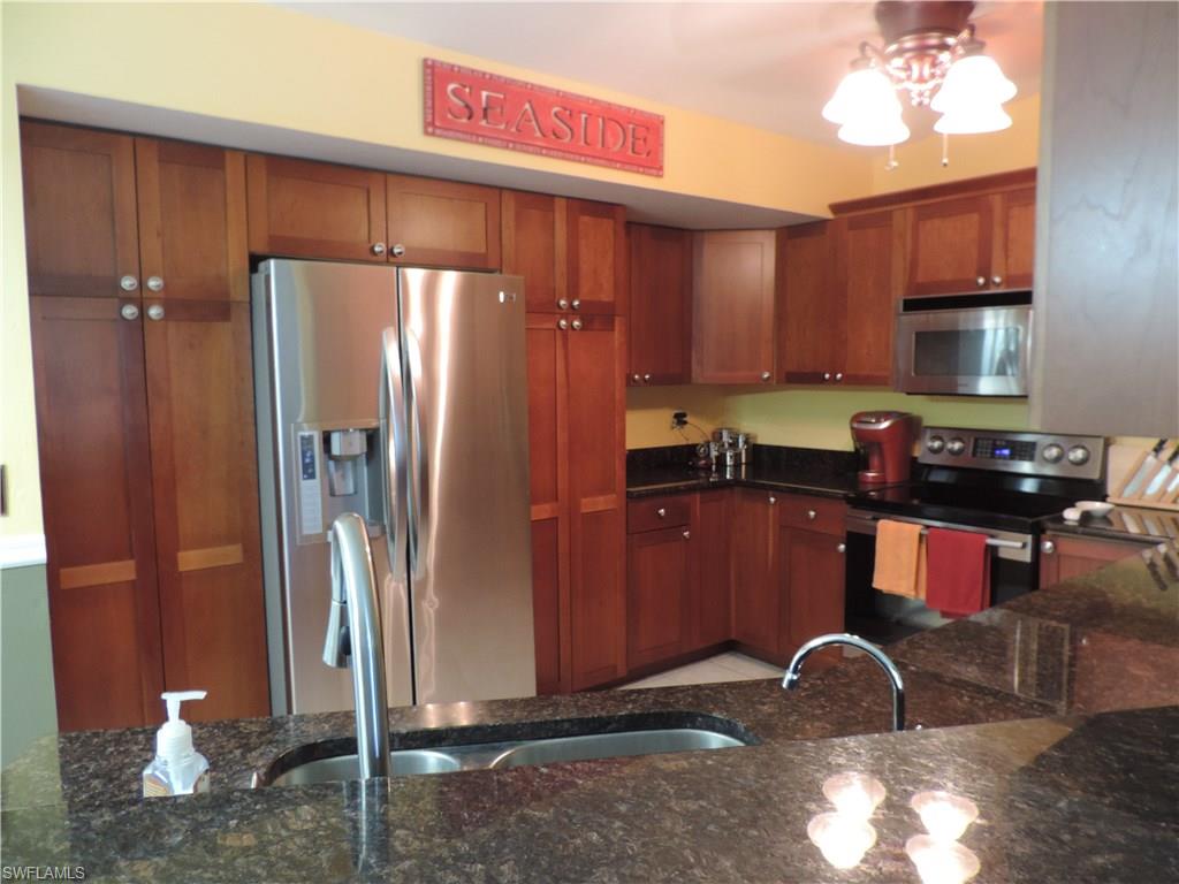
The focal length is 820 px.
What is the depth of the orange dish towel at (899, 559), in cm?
321.0
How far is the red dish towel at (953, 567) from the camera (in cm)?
302.7
